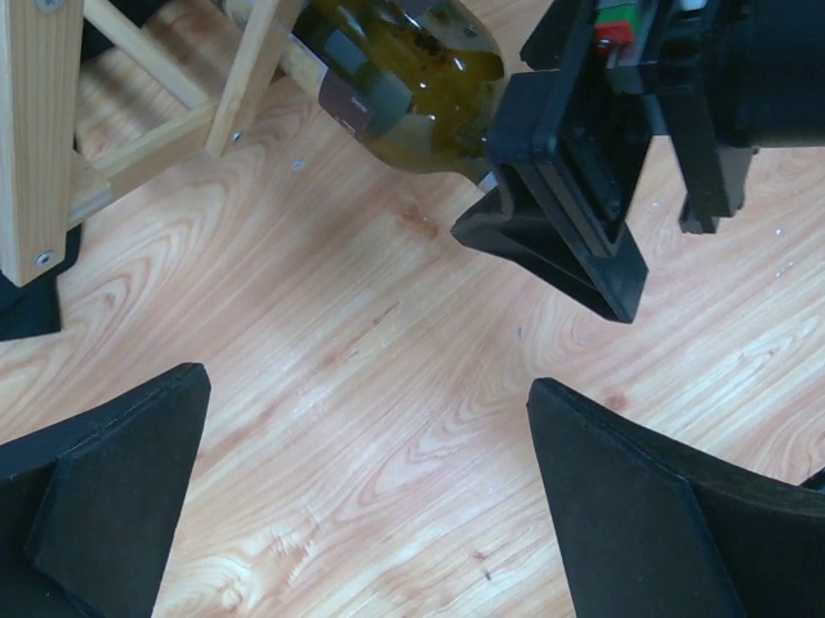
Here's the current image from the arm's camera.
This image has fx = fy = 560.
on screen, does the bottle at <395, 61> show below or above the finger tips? Above
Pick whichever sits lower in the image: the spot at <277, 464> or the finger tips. The spot at <277, 464>
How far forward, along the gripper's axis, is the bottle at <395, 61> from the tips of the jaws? 5.8 inches
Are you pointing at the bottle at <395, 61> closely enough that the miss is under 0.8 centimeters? No
